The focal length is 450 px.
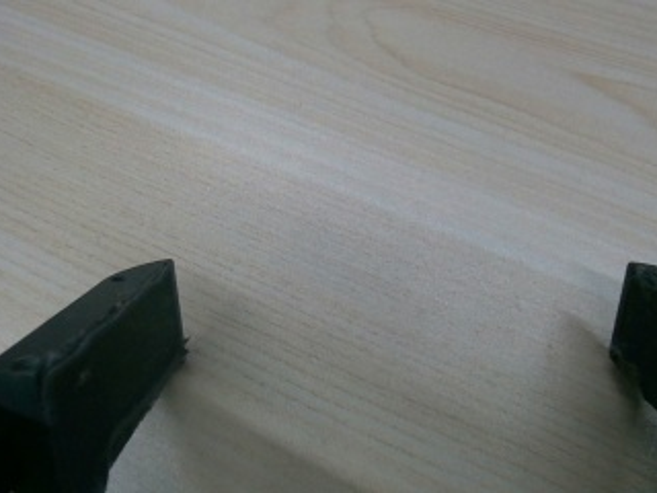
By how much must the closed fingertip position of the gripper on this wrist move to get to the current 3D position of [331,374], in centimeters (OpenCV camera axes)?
(-1.5, 2.7, 0.6)

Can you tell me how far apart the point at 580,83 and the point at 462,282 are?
0.09 meters

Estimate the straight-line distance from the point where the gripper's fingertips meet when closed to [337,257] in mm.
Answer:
24

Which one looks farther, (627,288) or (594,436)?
(594,436)

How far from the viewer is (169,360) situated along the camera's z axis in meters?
0.09

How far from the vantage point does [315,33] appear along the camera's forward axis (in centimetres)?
17.4

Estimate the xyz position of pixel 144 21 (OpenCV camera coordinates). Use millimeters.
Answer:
(-73, -90, 183)

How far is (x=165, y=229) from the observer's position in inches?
5.53

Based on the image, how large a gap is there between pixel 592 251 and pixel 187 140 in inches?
5.27

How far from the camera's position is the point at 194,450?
0.11m

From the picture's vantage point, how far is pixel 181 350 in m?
0.09

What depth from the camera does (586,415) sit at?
0.11 m

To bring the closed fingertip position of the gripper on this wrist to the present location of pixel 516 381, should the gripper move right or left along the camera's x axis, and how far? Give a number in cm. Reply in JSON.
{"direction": "right", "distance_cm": 3.3}

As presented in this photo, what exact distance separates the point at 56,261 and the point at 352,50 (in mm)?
124

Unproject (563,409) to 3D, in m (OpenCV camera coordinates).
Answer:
(0.060, 0.041, 0.109)

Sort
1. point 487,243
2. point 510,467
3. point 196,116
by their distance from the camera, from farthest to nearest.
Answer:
1. point 196,116
2. point 487,243
3. point 510,467

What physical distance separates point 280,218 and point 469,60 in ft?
0.31

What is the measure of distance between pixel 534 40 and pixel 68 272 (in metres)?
0.18

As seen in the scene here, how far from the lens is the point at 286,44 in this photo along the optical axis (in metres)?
0.17

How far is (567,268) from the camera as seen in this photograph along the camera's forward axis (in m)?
0.12

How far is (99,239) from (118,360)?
81 mm

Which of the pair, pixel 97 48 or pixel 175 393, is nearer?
pixel 175 393

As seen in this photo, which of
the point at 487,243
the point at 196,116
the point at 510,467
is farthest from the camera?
the point at 196,116

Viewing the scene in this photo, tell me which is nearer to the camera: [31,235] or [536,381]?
[536,381]

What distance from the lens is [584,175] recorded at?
0.454 ft

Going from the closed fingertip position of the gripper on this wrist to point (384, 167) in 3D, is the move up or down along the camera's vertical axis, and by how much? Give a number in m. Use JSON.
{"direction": "up", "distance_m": 0.032}

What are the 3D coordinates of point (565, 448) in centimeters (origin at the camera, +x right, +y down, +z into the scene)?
(5.8, 5.0, 10.5)
